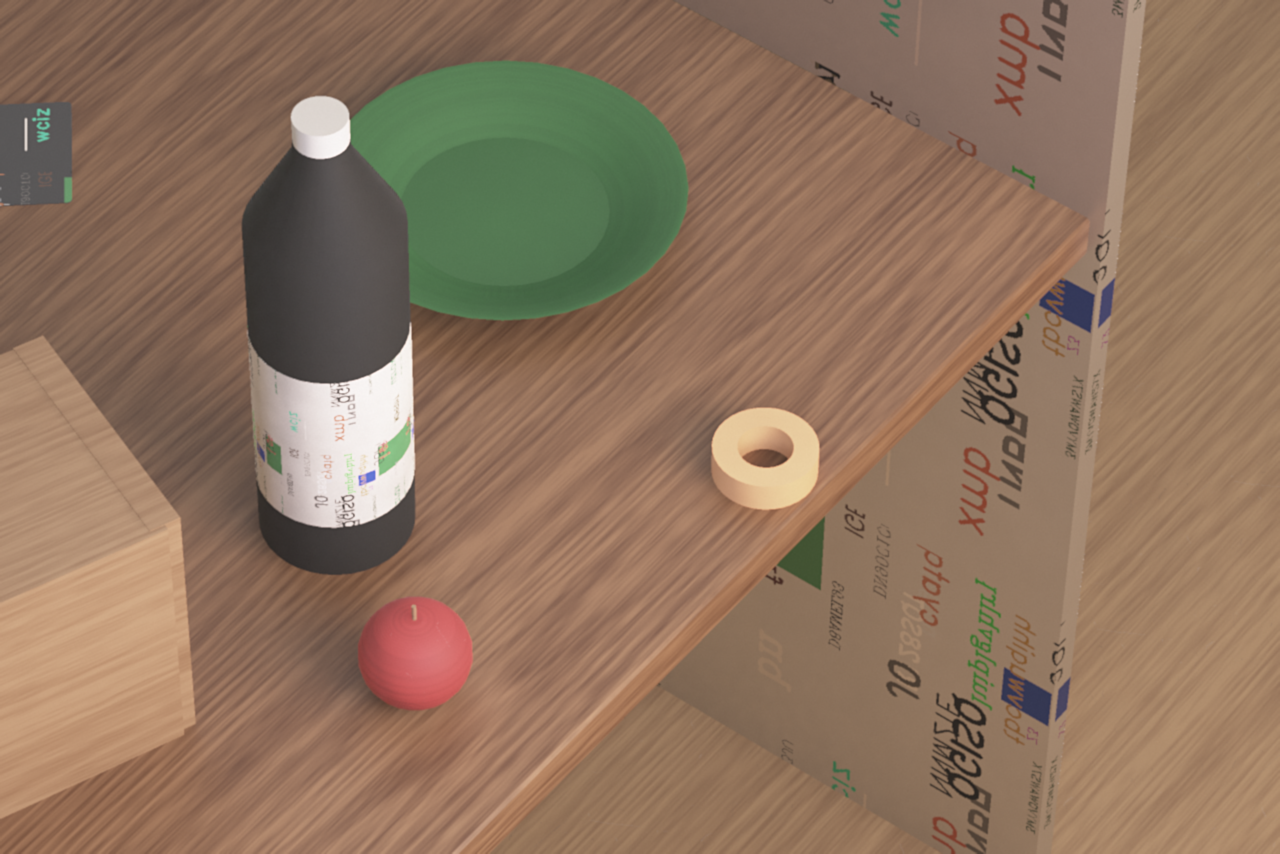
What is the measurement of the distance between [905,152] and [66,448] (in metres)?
0.633

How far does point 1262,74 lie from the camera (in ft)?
13.844

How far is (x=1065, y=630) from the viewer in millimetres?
3456

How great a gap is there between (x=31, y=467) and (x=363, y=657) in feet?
0.706

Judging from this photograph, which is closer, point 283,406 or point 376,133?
point 283,406

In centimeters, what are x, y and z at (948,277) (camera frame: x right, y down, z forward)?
(18.1, -8.8, 314.8)

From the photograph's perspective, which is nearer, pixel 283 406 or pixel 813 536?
pixel 283 406

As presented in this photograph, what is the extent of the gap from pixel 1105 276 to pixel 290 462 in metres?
0.564

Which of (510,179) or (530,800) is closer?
(530,800)

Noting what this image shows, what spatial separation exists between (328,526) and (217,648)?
3.56 inches

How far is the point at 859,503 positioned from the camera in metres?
3.502

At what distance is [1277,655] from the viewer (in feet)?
12.512

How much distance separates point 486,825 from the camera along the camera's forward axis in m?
2.869

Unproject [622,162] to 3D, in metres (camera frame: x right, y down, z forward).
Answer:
(-0.010, -0.157, 3.195)

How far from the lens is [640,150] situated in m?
3.194

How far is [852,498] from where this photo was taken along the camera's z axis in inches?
137.94

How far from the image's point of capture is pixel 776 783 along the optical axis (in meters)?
3.729

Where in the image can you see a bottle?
[330, 352]
